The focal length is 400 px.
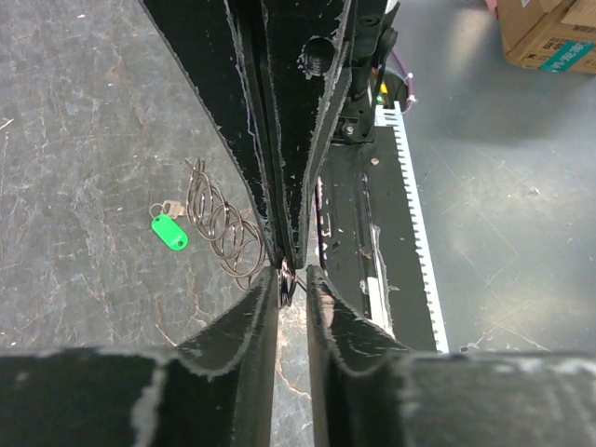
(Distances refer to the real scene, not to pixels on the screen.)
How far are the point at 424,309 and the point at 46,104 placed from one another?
519 mm

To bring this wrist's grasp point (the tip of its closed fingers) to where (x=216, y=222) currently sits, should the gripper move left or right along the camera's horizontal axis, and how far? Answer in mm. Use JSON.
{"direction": "left", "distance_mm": 90}

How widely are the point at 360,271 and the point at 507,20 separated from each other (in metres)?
0.503

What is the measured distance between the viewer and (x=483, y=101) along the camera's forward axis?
60.4cm

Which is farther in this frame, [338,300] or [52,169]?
[52,169]

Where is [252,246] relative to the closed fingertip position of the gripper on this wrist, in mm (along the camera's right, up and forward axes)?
(-48, -7, 302)

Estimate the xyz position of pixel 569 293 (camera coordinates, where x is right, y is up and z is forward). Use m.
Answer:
(0.321, -0.083, 0.473)

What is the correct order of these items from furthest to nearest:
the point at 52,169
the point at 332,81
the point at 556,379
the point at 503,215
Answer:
the point at 503,215
the point at 52,169
the point at 332,81
the point at 556,379

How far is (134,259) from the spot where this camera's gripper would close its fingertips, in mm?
326

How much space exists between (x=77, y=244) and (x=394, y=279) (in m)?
0.346

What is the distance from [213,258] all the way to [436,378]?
419 millimetres

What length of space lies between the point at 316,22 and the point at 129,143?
45.7 cm

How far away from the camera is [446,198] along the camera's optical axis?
51.3 centimetres

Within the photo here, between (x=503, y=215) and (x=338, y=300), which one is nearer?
(x=338, y=300)

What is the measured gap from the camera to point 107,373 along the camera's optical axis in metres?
0.033

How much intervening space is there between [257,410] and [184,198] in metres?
0.415

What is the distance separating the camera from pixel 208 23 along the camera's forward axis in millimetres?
88

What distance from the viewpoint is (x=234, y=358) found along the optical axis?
7.2 centimetres

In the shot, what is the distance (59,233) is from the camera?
16.81 inches

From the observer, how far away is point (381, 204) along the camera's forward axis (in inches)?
19.49

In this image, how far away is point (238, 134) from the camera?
0.108m

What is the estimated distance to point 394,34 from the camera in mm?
456

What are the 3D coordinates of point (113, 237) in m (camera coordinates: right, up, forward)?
(-0.200, -0.015, 0.433)

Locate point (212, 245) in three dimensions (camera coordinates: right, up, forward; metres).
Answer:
(-0.094, -0.024, 0.444)

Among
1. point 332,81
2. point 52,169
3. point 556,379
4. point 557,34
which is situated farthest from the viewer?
point 557,34

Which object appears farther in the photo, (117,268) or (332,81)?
(117,268)

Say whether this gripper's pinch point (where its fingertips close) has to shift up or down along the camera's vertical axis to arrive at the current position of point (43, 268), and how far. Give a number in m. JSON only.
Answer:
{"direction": "down", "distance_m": 0.027}
